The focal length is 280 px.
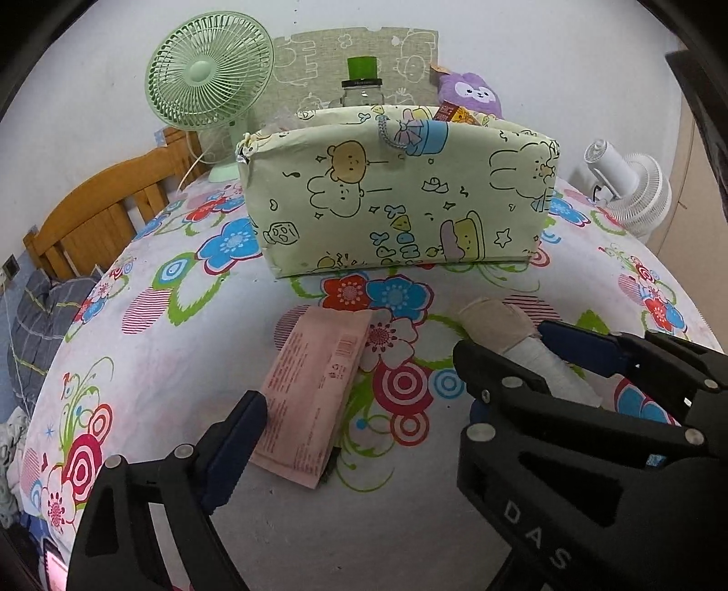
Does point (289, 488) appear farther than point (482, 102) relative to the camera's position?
No

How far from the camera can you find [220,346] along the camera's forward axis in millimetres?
153

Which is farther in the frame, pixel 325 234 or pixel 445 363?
pixel 325 234

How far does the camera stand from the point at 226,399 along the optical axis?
5.06 inches

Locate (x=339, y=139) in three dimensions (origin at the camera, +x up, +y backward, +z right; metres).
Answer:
(0.088, -0.117, -0.014)

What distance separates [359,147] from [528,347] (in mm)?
131

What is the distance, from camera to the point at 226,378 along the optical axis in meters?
0.138

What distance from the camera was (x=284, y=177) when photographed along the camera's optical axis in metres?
0.130

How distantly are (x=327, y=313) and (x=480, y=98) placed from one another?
55.2 cm

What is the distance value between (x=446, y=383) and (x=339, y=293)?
86 millimetres

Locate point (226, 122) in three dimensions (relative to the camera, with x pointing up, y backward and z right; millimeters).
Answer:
(314, -326, -226)

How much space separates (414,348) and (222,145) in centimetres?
65.3

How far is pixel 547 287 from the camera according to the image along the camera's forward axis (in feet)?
0.559

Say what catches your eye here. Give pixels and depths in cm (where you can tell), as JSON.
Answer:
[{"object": "green desk fan", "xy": [209, 82]}, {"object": "pale green fabric storage box", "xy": [401, 191], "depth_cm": 14.5}, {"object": "flat pink packet", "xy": [319, 387], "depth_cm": 12.0}]

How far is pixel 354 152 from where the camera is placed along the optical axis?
0.125 meters

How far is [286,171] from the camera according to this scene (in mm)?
128

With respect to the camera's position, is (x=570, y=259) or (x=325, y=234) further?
(x=570, y=259)

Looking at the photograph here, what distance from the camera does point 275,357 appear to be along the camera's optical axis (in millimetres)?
146
